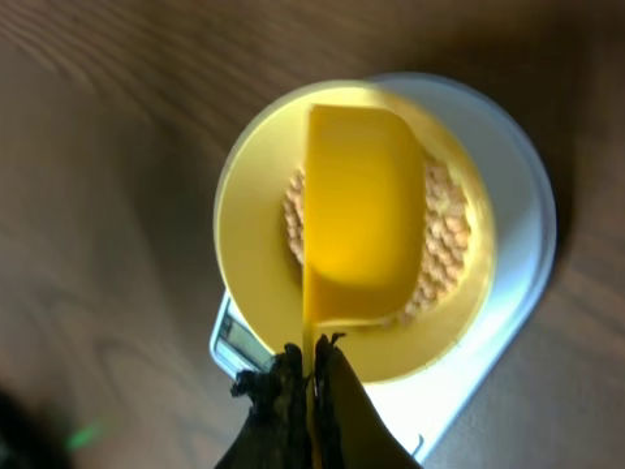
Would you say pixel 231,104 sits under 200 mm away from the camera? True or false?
False

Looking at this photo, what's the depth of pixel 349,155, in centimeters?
10.4 cm

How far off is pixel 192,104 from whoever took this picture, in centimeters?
29.9 cm

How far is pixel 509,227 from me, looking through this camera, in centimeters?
17.6 cm

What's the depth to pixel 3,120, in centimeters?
42.1 cm

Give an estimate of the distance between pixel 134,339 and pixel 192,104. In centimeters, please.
20.2 cm

